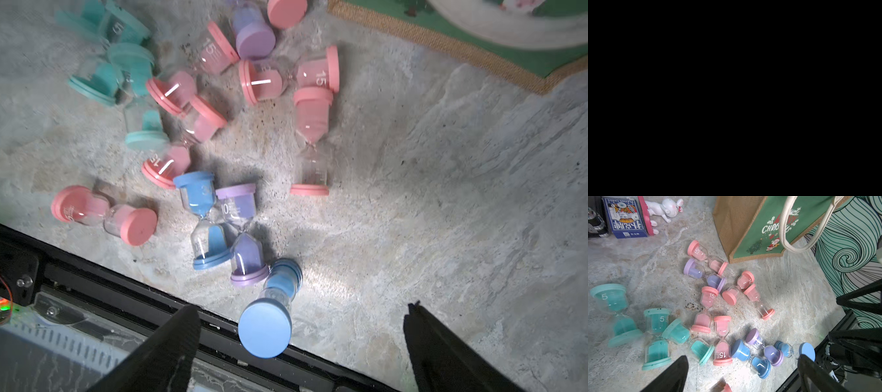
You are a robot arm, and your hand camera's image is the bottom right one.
approach-axis distance from fingertips to the teal hourglass seen at 657,321 (cm): 10.4
move to the blue card box seen at 624,218 in tool frame (cm; use signs: + is right and up and forward): -27.1, +12.5, +23.9
side offset from the gripper to the teal hourglass seen at 657,321 (cm; count right as positive): -16.2
jaw tips to the pink hourglass seen at 707,299 forward along the approach axis (cm): 16.7
lateral correction for the pink hourglass seen at 707,299 (cm; use signs: + is right): -8.3
